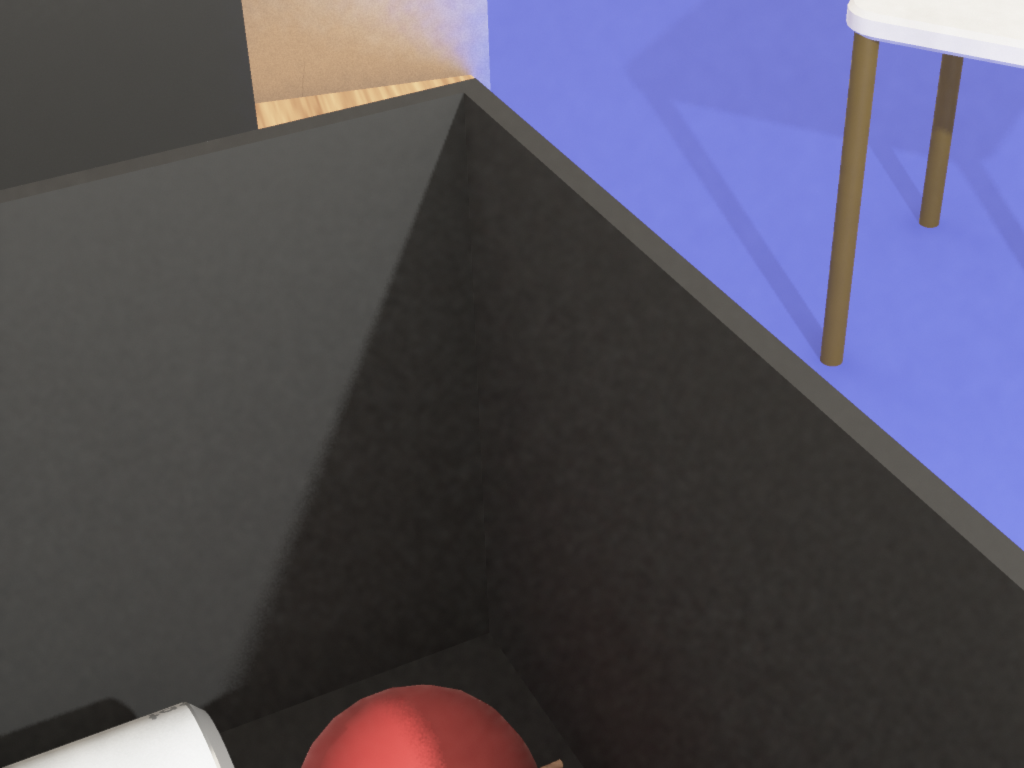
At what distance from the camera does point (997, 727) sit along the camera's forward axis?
309 millimetres

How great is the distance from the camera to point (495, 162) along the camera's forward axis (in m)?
0.457

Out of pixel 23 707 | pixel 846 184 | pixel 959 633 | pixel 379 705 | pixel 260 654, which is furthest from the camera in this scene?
pixel 846 184

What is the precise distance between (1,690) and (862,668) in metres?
0.282

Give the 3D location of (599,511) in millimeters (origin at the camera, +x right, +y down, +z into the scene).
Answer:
(25, 37, 461)

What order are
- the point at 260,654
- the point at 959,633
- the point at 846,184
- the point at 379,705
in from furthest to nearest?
1. the point at 846,184
2. the point at 260,654
3. the point at 379,705
4. the point at 959,633

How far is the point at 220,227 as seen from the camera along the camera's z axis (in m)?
0.450

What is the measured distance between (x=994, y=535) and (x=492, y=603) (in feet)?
0.972

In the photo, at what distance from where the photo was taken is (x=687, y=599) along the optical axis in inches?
16.65

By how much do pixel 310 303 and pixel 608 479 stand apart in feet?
0.345

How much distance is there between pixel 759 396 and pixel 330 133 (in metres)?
0.160

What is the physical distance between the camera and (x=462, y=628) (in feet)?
1.911

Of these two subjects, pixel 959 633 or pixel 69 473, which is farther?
pixel 69 473

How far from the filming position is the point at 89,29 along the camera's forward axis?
516 millimetres

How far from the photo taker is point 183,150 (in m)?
0.439

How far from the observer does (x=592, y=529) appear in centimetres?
47.0

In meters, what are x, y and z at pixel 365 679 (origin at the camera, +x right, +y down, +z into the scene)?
(-0.052, 0.106, 0.573)

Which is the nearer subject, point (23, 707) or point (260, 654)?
point (23, 707)

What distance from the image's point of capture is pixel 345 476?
519mm

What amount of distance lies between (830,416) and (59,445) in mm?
237

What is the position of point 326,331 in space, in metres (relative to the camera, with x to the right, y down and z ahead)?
(-0.056, -0.016, 0.486)

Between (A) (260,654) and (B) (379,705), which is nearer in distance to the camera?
(B) (379,705)

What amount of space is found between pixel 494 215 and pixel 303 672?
18.6cm
